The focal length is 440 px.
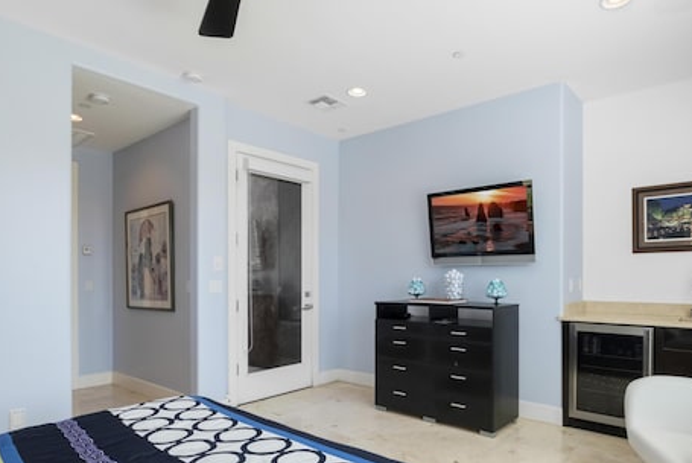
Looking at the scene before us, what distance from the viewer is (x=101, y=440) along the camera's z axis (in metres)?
1.74

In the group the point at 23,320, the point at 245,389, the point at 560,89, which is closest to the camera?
the point at 23,320

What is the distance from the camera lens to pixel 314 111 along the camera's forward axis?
450 cm

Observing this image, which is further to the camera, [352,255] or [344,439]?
[352,255]

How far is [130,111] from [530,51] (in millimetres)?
3373

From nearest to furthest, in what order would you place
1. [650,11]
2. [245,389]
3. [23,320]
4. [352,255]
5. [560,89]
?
1. [650,11]
2. [23,320]
3. [560,89]
4. [245,389]
5. [352,255]

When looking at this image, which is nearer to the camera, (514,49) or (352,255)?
(514,49)

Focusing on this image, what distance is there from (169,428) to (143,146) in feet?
12.7

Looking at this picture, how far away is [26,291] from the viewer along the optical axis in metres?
3.05

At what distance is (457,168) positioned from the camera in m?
4.22

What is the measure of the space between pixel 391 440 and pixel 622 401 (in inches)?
70.4

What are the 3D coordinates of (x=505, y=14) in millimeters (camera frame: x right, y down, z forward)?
(983, -1312, 2704)

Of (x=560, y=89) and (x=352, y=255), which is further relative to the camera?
(x=352, y=255)

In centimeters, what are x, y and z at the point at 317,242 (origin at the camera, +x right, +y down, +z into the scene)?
(-30, 14, 503)

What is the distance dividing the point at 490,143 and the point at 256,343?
295cm

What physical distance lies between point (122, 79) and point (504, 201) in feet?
10.3

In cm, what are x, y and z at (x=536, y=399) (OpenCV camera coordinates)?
(161, 142, 350)

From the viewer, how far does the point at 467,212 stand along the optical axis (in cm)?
399

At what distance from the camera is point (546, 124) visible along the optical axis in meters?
3.61

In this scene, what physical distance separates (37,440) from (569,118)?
13.2 feet

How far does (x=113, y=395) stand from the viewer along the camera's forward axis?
483cm

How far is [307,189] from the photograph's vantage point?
5.04 metres

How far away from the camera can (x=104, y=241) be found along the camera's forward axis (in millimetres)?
5553
